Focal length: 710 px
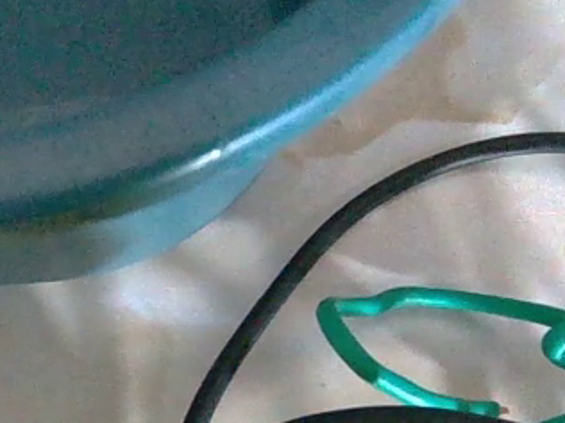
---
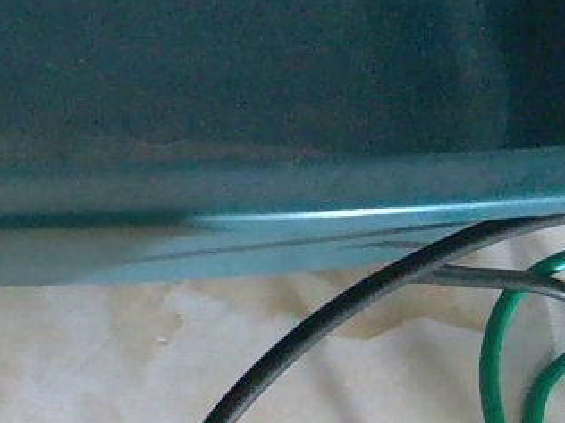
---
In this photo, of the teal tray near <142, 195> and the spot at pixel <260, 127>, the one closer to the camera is the teal tray near <142, 195>.
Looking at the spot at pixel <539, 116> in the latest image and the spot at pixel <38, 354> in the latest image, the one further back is the spot at pixel <539, 116> in the latest image.
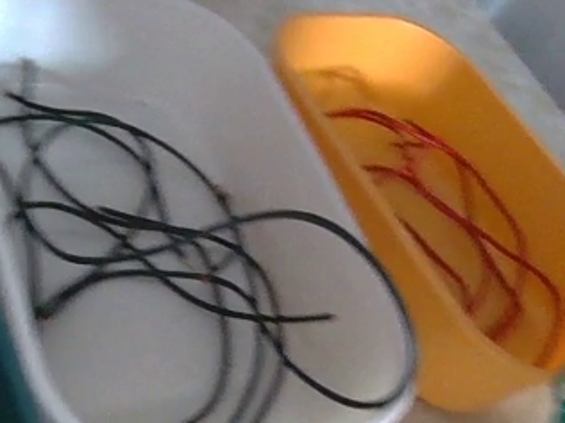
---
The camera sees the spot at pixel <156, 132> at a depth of 15.4 inches.
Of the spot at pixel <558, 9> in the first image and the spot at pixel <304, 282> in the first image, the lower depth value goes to the spot at pixel <304, 282> in the first image.
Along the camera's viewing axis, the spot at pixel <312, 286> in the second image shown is 5.2 inches out.
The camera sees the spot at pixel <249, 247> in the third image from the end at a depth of 4.3 inches.
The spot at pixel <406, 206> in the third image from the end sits 4.5 inches from the camera.
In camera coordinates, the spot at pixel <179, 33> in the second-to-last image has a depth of 5.6 inches.
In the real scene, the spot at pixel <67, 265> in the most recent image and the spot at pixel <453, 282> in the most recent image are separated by 9.2 inches, point to point.
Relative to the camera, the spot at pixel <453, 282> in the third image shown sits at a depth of 17.1 inches.
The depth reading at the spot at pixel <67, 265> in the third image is 12.2 inches.
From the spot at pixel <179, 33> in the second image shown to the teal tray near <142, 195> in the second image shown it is 3.5 inches.
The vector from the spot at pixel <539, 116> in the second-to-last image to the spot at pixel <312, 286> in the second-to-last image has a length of 2.0 inches.
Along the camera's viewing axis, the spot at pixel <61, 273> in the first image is 3.9 inches out.
